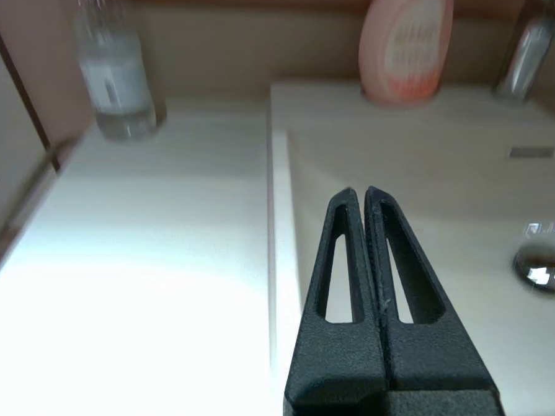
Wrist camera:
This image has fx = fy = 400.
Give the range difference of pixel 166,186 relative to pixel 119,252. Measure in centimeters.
7.1 cm.
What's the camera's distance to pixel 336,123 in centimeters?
44.1 cm.
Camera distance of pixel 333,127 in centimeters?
44.0 cm.
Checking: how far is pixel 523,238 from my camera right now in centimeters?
46.8 cm.
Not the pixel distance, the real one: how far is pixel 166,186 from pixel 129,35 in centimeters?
16.5 cm.
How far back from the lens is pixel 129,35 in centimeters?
45.1 cm.
